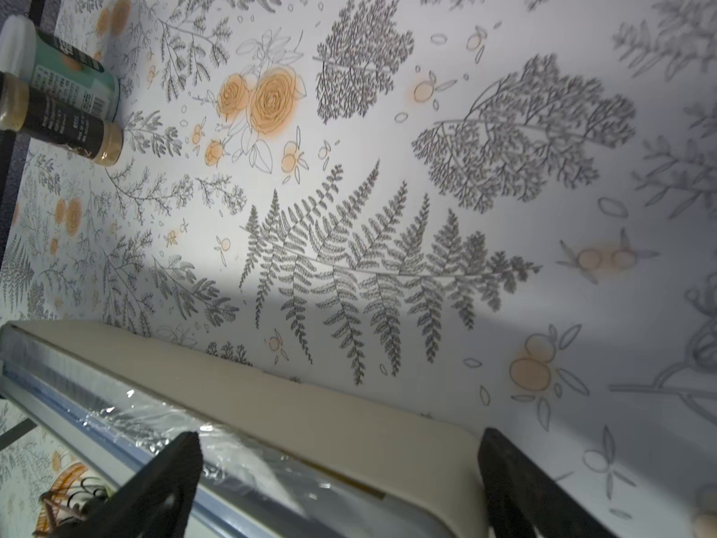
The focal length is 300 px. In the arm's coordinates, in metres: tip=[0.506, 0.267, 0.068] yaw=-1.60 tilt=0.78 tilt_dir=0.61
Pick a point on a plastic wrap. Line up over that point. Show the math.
Plastic wrap: at (253, 478)
Where the gripper would land: (390, 409)
Gap right in the image ≈ -0.027 m
Gap up in the image ≈ -0.012 m
Image right, in the arm's axes = (cos(yaw), sin(yaw)) = (cos(-1.60), sin(-1.60)) = (-0.029, -1.000)
Image up, in the arm's axes = (-sin(yaw), cos(yaw)) = (1.000, -0.029)
Move = gap right × image right + gap up × image up = -0.027 × (-0.029, -1.000) + (-0.012) × (1.000, -0.029) = (-0.011, 0.027) m
New position = tip + move = (0.506, 0.267) + (-0.011, 0.027) = (0.495, 0.294) m
Length of the move = √((-0.011)² + 0.027²) = 0.029 m
Lined up to begin with (within 0.02 m)? 0.029 ≥ 0.02, so no
